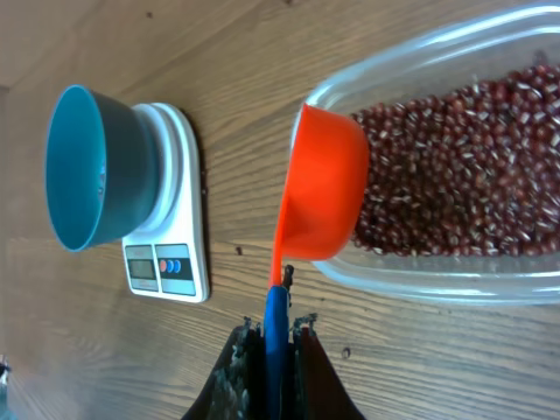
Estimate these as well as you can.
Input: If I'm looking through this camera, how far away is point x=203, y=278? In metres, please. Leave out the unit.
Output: 0.388
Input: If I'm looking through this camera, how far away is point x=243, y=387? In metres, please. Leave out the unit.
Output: 0.063
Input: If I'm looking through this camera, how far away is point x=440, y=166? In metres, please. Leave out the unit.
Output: 0.211
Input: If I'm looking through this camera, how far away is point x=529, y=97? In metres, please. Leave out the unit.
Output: 0.177
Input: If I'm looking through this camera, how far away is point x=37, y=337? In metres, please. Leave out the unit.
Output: 0.796
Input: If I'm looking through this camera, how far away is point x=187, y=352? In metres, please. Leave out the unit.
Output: 0.428
